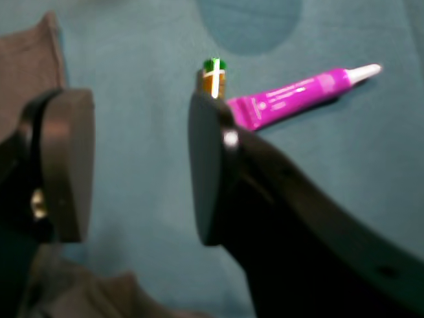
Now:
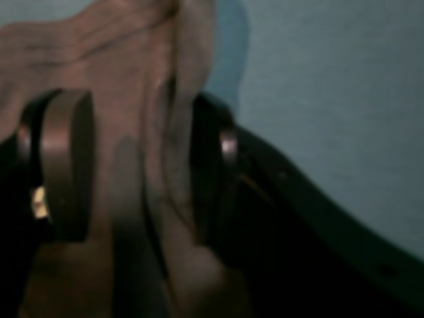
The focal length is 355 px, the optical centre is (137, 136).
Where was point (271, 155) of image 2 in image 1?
on the gripper
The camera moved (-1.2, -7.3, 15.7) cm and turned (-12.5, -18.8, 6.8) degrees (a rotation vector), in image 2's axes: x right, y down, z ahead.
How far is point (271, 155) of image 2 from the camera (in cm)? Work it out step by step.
Match in image 1: it moves with the camera, so can't triangulate
Depth by eye ~ 8.2 cm
